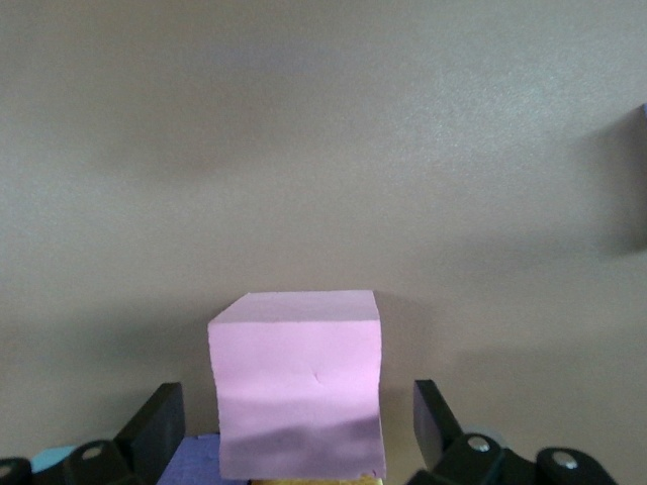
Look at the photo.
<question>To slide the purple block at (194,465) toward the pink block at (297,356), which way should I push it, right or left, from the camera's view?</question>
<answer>right</answer>
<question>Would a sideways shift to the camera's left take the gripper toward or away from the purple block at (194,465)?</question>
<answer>toward</answer>
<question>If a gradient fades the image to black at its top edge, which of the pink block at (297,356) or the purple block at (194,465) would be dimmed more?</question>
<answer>the pink block</answer>
